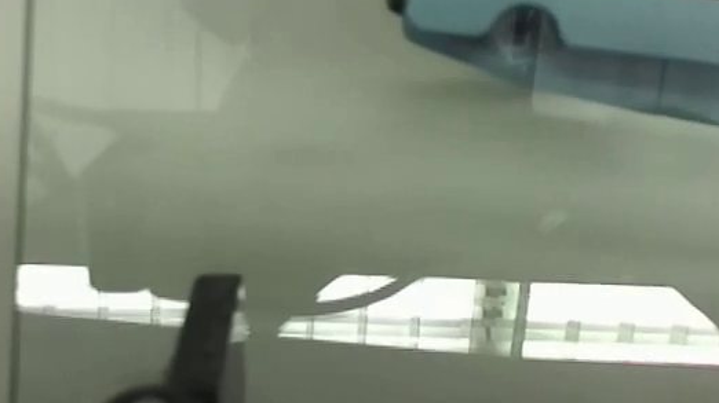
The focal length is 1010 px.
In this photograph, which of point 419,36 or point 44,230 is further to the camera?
point 44,230

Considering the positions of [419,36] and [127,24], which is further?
[127,24]

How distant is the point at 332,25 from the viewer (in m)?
0.188

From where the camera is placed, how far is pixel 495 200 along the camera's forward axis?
0.202 meters

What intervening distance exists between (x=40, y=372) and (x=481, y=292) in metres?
0.092

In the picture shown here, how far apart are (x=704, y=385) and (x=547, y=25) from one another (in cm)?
10.8

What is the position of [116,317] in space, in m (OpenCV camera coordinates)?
(-0.049, 0.023, 0.203)

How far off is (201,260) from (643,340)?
9.3cm

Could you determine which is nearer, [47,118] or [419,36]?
[419,36]

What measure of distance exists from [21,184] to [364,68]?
0.070 m

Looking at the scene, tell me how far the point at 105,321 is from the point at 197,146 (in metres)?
0.041

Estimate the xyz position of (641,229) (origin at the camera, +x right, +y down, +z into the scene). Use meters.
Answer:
(0.057, 0.005, 0.207)

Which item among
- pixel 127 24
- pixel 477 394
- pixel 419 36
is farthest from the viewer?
pixel 477 394

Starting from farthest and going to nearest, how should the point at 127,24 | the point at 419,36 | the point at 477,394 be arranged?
1. the point at 477,394
2. the point at 127,24
3. the point at 419,36

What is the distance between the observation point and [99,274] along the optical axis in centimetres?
20.0

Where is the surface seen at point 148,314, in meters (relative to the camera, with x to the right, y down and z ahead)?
(-0.043, 0.023, 0.203)

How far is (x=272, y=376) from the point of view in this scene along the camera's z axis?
210 mm

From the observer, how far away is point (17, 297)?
0.657ft

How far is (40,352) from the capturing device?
0.204 metres

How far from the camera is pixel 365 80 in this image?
0.192 m

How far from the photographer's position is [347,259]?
8.00 inches

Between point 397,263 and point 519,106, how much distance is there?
40 mm

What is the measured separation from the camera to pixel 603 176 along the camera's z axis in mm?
202
